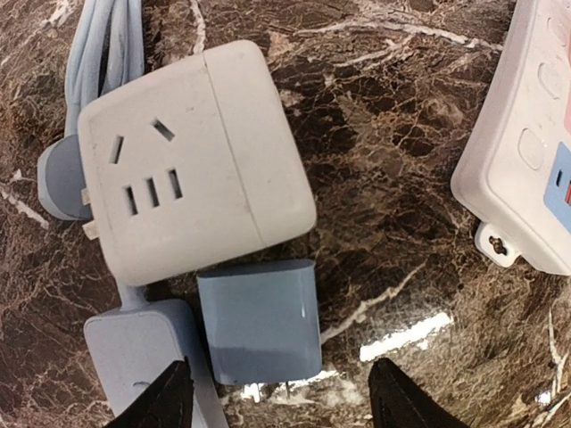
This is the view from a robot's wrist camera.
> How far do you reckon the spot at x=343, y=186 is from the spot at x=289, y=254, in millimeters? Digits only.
36
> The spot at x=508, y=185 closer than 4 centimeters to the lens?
No.
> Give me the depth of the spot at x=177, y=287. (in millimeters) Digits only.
127
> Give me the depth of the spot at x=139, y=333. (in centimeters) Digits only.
10.0
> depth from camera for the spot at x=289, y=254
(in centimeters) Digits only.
12.6
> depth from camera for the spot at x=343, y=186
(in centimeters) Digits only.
12.6
